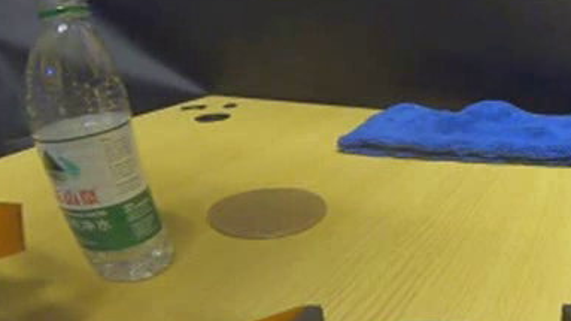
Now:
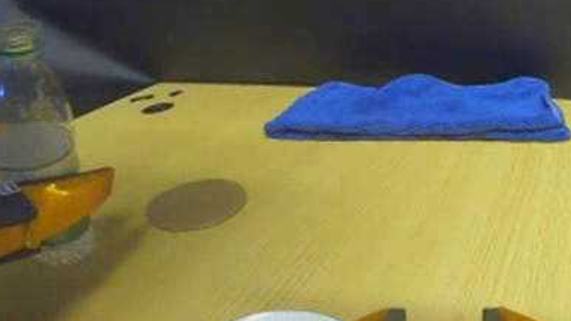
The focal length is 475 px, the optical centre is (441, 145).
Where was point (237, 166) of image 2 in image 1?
[311, 177]
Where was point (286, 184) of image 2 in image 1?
[370, 197]
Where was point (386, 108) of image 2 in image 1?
[469, 130]
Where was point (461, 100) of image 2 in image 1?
[545, 127]
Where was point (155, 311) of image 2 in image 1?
[221, 318]
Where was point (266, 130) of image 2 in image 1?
[339, 144]
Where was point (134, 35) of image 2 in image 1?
[195, 40]
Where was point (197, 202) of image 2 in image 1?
[269, 210]
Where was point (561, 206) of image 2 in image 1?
out of view
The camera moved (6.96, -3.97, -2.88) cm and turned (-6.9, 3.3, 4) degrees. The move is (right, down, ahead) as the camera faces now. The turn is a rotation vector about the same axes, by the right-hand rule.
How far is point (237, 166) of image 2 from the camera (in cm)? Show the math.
In image 1: (311, 177)
Lens distortion: too large to triangulate
Depth by eye ~ 50.7 cm
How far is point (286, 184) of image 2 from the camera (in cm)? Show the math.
In image 1: (370, 197)
Lens distortion: too large to triangulate
Depth by eye ~ 47.0 cm
